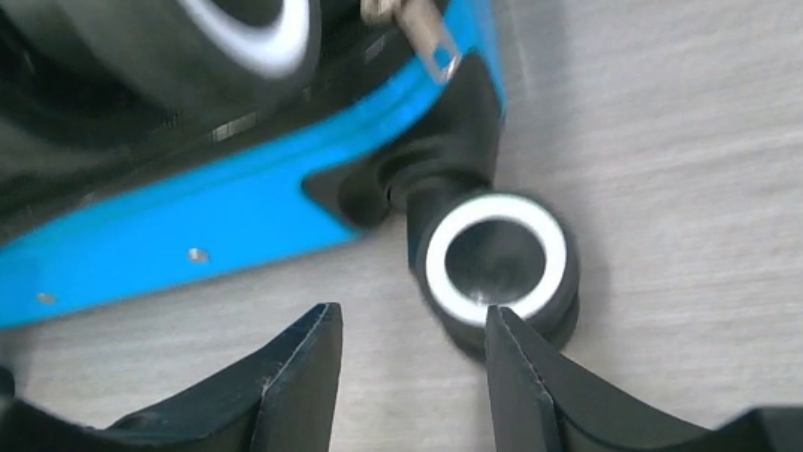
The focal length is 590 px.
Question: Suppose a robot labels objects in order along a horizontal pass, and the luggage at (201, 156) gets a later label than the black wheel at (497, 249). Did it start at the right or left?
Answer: right

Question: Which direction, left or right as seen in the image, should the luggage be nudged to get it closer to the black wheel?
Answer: right

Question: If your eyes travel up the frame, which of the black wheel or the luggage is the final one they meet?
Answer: the luggage

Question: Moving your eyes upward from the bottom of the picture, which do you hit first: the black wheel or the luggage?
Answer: the black wheel

